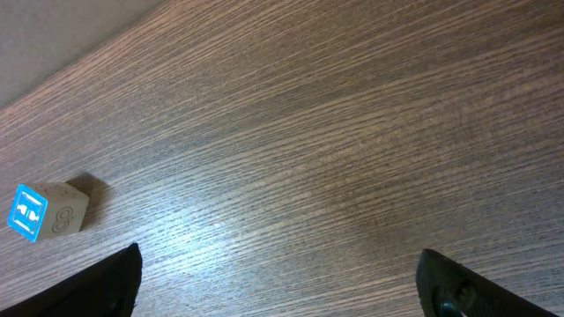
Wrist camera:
The cube closer than 10 cm to the fingertips?
Options: Yes | No
No
